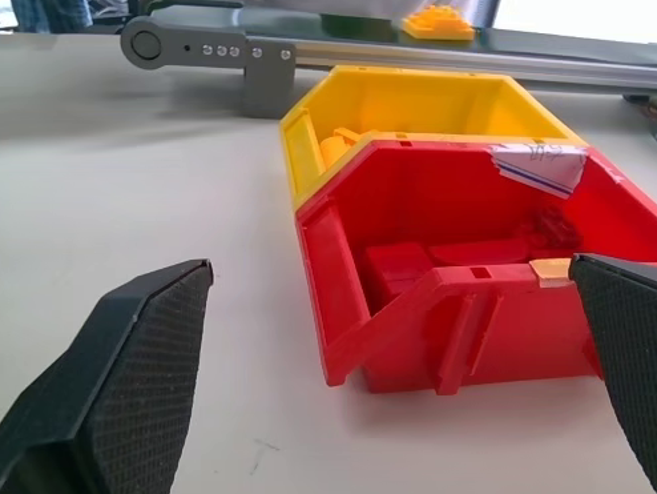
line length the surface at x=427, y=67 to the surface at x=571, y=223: 24.4 centimeters
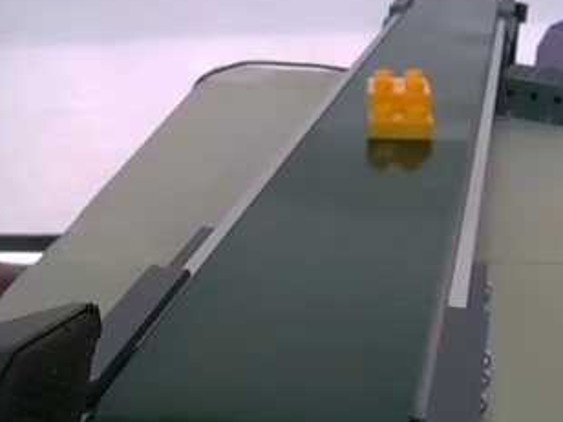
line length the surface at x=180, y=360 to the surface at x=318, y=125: 20.6 centimeters
